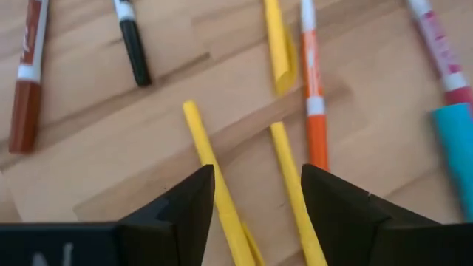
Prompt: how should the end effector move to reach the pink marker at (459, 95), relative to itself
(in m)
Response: 0.15 m right, 0.02 m up, 0.07 m forward

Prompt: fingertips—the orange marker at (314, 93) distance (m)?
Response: 0.08 m

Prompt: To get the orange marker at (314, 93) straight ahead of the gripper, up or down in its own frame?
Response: up

